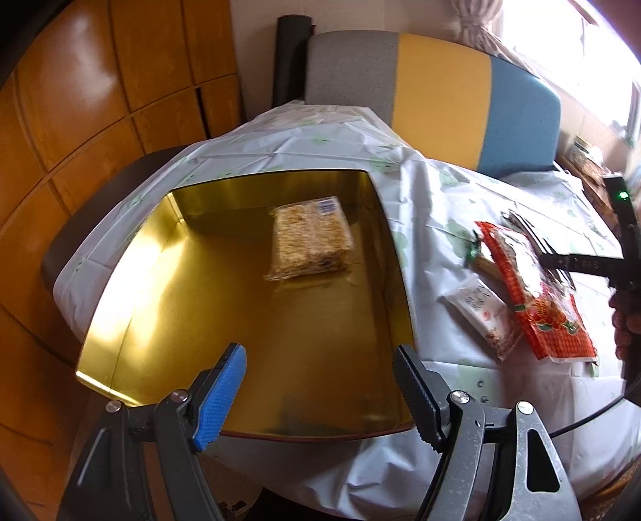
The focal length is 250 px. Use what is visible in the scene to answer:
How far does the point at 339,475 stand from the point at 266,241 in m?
0.24

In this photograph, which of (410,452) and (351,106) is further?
(351,106)

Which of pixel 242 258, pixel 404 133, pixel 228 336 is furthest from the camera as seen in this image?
pixel 404 133

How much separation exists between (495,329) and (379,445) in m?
0.14

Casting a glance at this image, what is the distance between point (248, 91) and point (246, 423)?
1571mm

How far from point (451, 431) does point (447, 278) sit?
198 millimetres

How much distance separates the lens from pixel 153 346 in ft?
0.66

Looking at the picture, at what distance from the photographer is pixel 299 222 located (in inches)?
10.07

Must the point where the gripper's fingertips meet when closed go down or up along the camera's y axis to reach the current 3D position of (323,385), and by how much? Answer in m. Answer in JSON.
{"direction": "down", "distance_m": 0.046}

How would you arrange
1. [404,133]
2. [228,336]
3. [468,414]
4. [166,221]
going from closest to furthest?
[468,414] → [228,336] → [166,221] → [404,133]

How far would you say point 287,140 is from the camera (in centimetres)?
47.1

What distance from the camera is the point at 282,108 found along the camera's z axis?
2.445 feet

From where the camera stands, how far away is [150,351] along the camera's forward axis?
196 mm

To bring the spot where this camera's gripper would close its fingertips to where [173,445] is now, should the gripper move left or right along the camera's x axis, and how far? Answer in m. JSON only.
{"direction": "left", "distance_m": 0.042}

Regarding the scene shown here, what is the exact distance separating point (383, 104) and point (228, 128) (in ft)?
2.77

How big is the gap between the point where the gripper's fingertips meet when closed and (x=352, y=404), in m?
0.07

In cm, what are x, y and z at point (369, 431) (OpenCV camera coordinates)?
(3.7, 11.0, 15.3)

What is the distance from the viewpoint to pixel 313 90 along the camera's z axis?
0.80 metres

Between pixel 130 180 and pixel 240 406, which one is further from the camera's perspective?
pixel 130 180

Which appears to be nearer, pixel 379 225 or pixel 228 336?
pixel 228 336

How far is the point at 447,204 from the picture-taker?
0.31 m

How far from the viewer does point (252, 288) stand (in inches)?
9.38

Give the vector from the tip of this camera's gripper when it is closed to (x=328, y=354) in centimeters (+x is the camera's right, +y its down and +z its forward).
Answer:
(0.9, 2.6, 6.3)

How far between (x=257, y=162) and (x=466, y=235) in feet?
1.23

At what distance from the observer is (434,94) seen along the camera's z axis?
0.66 m

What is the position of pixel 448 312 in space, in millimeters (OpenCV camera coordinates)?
(121, 30, 207)

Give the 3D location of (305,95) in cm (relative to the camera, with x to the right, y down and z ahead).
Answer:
(-5.6, -78.3, 83.1)
